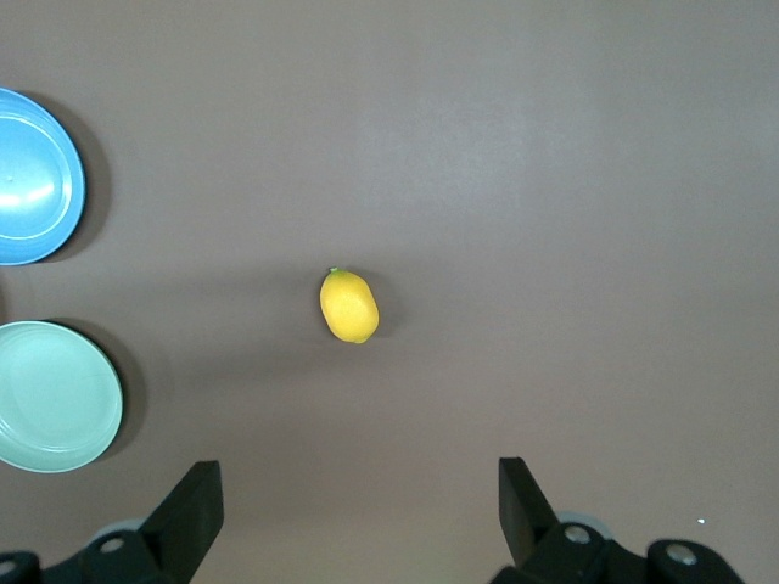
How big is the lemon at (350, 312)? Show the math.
Actual size ~ 9.3 cm
Opposite edges: (336, 268), (361, 344)
Size in pixels = sqrt((361 - 336)**2 + (344 - 268)**2) = 80 px
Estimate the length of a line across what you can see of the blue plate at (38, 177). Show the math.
Actual size ~ 16.8 cm
Opposite edges: (43, 107), (43, 257)
Size in pixels = 257 - 107 = 150 px
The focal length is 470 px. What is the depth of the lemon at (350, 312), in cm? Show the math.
Distance from the camera = focal length * actual size / size in pixels = 470 * 9.3 / 80 = 54.6 cm
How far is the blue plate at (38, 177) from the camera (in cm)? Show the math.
Distance from the camera = focal length * actual size / size in pixels = 470 * 16.8 / 150 = 52.6 cm
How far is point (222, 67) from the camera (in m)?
0.532
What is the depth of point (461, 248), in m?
0.571
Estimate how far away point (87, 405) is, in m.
0.595
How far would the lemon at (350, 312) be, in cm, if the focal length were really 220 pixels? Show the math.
Distance from the camera = focal length * actual size / size in pixels = 220 * 9.3 / 80 = 25.6 cm
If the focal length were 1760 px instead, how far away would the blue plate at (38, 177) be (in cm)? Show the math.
Distance from the camera = focal length * actual size / size in pixels = 1760 * 16.8 / 150 = 197.1 cm
